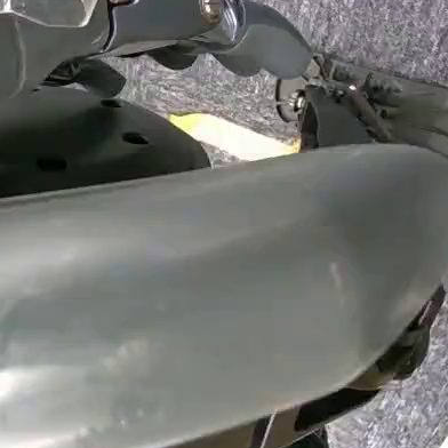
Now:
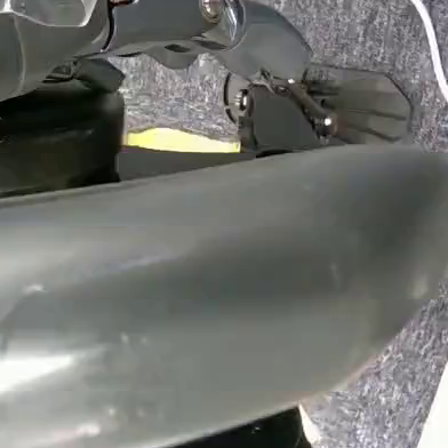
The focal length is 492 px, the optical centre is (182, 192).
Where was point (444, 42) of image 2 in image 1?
out of view
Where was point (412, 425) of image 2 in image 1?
[426, 445]
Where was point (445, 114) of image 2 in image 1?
out of view
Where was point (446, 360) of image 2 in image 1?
out of view
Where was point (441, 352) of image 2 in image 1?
out of view
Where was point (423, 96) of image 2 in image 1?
out of view
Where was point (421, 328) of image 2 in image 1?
out of view
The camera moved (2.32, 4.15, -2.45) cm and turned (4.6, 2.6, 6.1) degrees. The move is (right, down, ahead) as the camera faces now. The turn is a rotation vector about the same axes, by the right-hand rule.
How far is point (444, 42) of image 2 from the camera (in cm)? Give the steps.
In image 1: out of view, so can't triangulate
Estimated depth ≈ 53.9 cm
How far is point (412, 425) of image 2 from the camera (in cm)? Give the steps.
In image 1: (426, 445)
Lens distortion: small
With the camera's turn undone = (426, 445) rotated by (-4.6, -2.6, -6.1) degrees = (437, 463)
Parallax in y = 463 - 425 = 38 px
Pixels from centre = 463 - 192 = 271 px
Depth = (focal length · move down - pixels from centre · move ahead) / parallax = (492 · 4.15 - 271 · (-2.45)) / 38 = (2041.8 - (-663.95)) / 38 = 2705.75 / 38 = 71.2 cm
